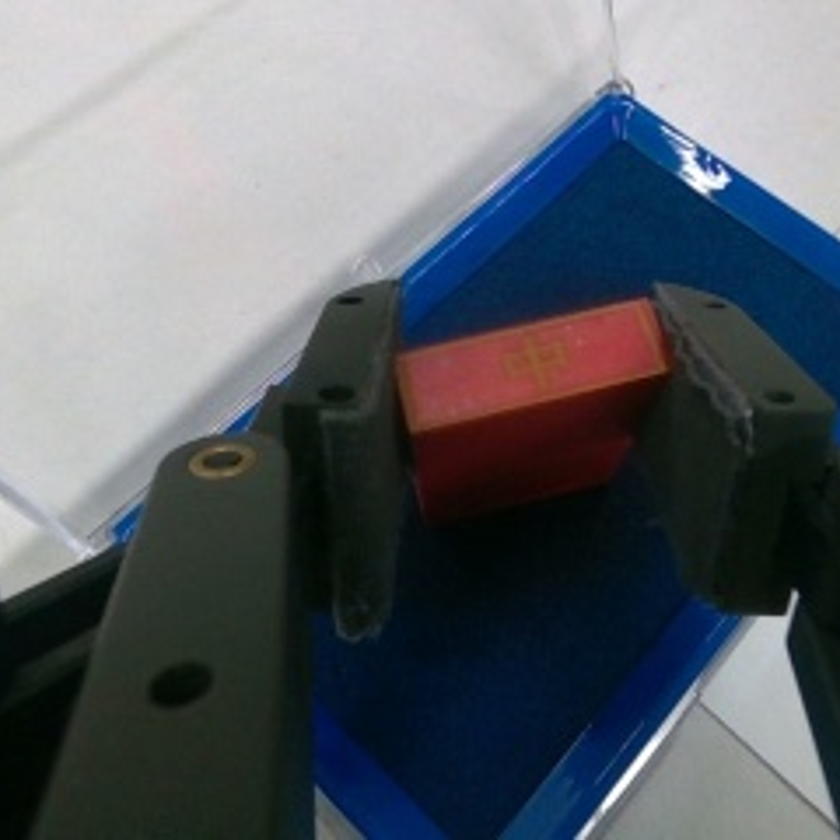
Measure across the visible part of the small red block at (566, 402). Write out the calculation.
Actual size ≈ 2.9 cm
Edges: (412, 439), (664, 380)
Size in the image = √((664 − 412)² + (439 − 380)²) = 259 px
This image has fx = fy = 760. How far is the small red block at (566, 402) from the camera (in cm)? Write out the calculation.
Distance = focal length × actual size ÷ size in the image = 760 × 2.9 ÷ 259 = 8.5 cm
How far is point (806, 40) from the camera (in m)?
0.19
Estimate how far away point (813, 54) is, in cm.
18.5
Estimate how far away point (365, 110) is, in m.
0.18
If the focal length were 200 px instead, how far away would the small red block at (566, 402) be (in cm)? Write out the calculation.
Distance = focal length × actual size ÷ size in the image = 200 × 2.9 ÷ 259 = 2.2 cm
